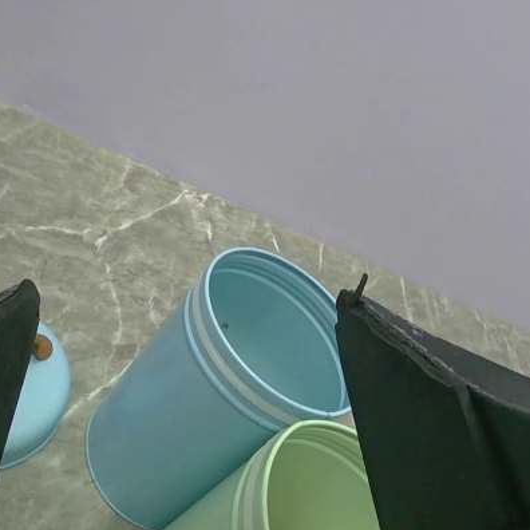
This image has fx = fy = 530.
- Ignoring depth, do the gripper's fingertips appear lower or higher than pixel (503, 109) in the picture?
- Lower
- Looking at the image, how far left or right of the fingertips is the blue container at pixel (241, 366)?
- Right 2.2 cm
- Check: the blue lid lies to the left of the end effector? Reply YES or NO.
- YES
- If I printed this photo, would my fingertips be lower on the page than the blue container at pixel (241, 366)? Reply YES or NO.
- NO
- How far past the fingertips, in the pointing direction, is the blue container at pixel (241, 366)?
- Approximately 2.6 cm
